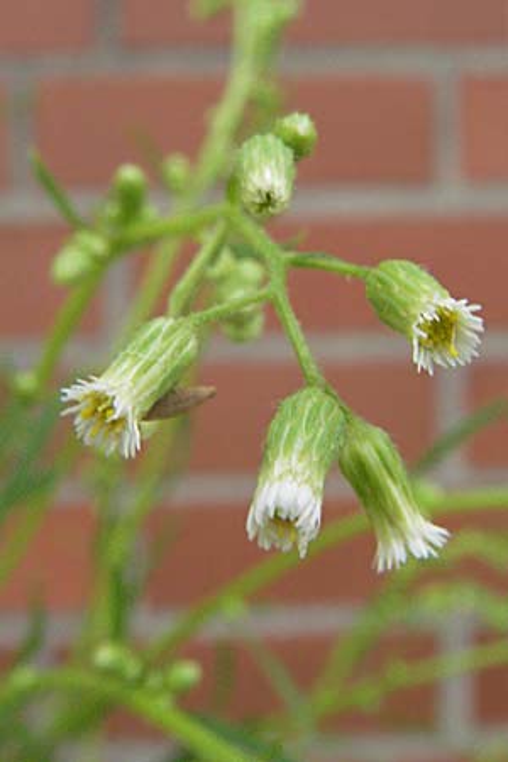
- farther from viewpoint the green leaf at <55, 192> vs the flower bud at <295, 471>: the green leaf
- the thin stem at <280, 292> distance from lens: 13 cm
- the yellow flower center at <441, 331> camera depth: 13 cm
